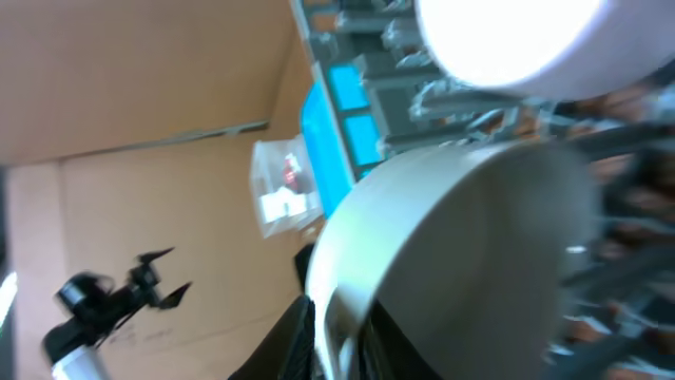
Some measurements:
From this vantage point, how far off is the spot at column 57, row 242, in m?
Depth: 1.053 metres.
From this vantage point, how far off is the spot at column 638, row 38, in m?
Depth: 0.109 metres.
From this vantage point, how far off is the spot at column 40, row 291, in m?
Depth: 1.018 metres.
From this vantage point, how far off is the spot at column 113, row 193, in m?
Depth: 1.120 metres.
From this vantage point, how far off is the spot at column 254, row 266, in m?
Depth: 1.190 metres.
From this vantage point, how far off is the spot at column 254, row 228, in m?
Depth: 1.216 metres.
